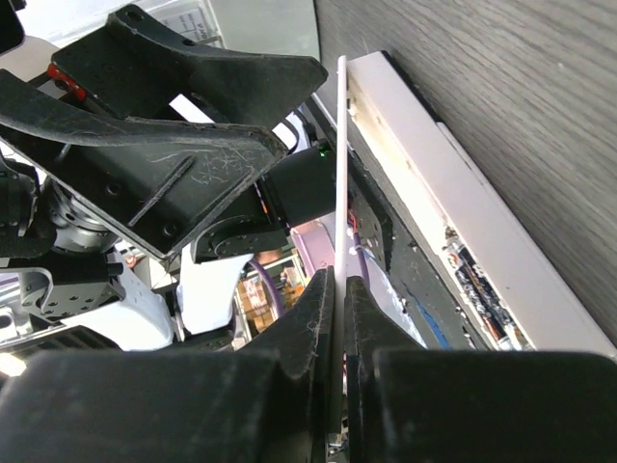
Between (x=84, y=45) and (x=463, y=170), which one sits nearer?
(x=463, y=170)

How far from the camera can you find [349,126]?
12.29 inches

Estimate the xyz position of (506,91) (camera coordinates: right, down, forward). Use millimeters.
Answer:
(58, -41, 116)

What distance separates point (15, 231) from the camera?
260 mm

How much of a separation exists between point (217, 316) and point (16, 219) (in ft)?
0.923

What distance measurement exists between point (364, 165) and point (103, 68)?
177mm

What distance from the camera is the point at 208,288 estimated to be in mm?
440

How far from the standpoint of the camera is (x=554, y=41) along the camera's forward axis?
0.092 meters

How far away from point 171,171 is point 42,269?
0.175 m

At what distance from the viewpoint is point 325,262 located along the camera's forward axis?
2.289ft

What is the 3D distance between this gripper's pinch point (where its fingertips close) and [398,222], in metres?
0.141

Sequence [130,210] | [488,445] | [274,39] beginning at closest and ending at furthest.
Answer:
1. [488,445]
2. [130,210]
3. [274,39]

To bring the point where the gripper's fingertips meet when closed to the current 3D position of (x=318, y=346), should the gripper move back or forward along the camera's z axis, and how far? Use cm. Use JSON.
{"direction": "back", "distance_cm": 6.9}

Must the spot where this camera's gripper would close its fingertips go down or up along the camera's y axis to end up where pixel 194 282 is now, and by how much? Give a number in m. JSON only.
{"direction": "down", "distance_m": 0.033}

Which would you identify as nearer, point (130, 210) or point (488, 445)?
point (488, 445)

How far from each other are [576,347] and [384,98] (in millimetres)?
114

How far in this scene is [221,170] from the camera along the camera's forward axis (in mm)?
175

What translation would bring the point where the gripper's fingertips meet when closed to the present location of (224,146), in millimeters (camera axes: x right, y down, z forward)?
(-44, -50, 17)

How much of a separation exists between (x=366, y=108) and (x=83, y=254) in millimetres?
232

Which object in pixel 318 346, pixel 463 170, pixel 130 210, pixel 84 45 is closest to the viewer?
pixel 318 346

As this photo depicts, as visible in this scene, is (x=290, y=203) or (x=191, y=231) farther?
(x=290, y=203)

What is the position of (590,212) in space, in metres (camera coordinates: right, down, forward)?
(0.073, -0.005, 0.101)

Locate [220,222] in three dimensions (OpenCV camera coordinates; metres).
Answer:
(-0.066, -0.007, 0.325)

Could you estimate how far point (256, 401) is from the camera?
0.112 ft

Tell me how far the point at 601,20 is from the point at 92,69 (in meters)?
0.219

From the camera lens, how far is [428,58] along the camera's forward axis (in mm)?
154

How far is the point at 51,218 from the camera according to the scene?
27.0cm
